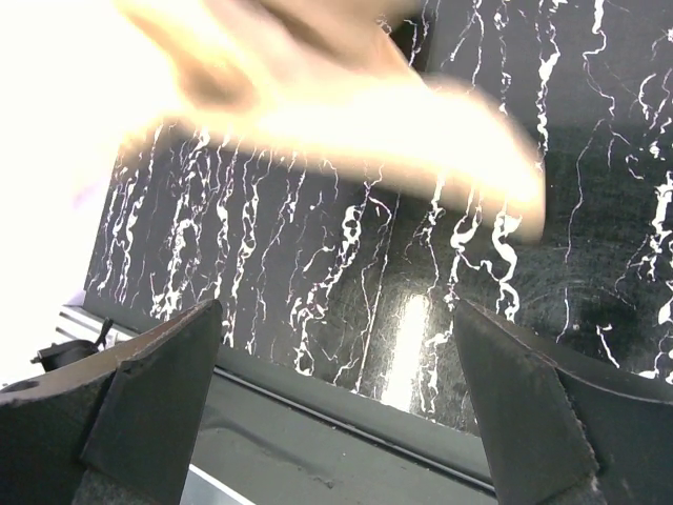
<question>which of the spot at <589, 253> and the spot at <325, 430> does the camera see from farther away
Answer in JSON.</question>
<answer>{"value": "spot at <325, 430>"}</answer>
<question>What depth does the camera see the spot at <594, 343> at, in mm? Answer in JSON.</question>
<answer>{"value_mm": 338}</answer>
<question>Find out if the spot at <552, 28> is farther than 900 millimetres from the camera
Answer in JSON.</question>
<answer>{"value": false}</answer>
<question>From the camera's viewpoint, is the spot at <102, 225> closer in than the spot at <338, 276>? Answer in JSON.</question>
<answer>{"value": false}</answer>
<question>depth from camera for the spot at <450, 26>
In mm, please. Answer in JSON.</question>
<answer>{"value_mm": 452}</answer>
